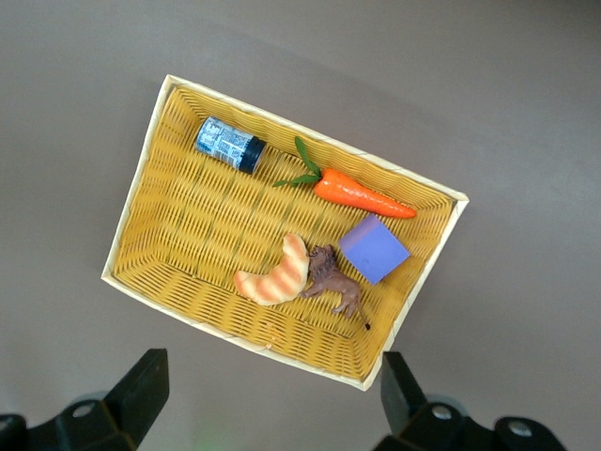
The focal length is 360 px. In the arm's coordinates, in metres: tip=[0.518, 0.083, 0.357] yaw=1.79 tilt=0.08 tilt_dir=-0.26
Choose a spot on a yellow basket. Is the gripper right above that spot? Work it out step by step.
Yellow basket: at (141, 198)
Going straight down, the gripper lands at: (301, 223)
Offset right in the image ≈ -0.202 m
Offset up in the image ≈ 0.042 m
Image right, in the arm's axes = (cos(yaw), sin(yaw)) = (cos(1.79), sin(1.79)) = (-0.217, 0.976)
Image up, in the arm's axes = (-sin(yaw), cos(yaw)) = (-0.976, -0.217)
Move = offset right × image right + offset up × image up = -0.202 × (-0.217, 0.976) + 0.042 × (-0.976, -0.217) = (0.003, -0.206) m
New position = tip + move = (0.518, 0.083) + (0.003, -0.206) = (0.521, -0.123) m
Distance to move = √(0.003² + (-0.206)²) = 0.206 m
Lined up (within 0.02 m)? 0.206 ≥ 0.02, so no
